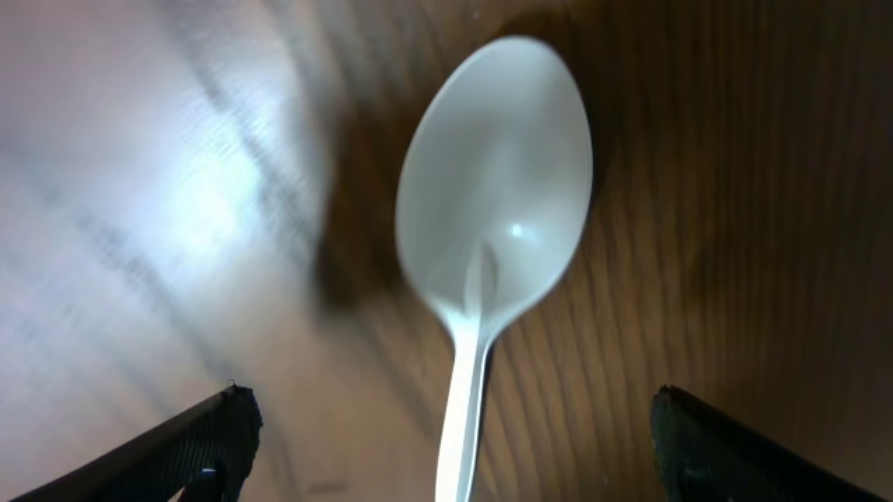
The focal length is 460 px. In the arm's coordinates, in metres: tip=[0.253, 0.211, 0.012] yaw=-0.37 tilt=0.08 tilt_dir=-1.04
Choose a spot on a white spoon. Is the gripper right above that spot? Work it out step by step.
White spoon: pixel (497, 168)
Spot straight below the gripper: (440, 336)
Gap right in the image: about 0.012 m
Gap up in the image: about 0.046 m
Image right, in the arm's axes = (cos(yaw), sin(yaw)) = (cos(-0.37), sin(-0.37)) = (0.932, -0.362)
Image up, in the arm's axes = (-sin(yaw), cos(yaw)) = (0.362, 0.932)
Move = gap right * image right + gap up * image up = 0.012 * (0.932, -0.362) + 0.046 * (0.362, 0.932) = (0.028, 0.039) m
Target = tip + move = (0.253, 0.211) + (0.028, 0.039) = (0.281, 0.250) m
Distance to move = sqrt(0.028^2 + 0.039^2) = 0.048 m
Lined up (within 0.02 m)? 0.048 >= 0.02, so no
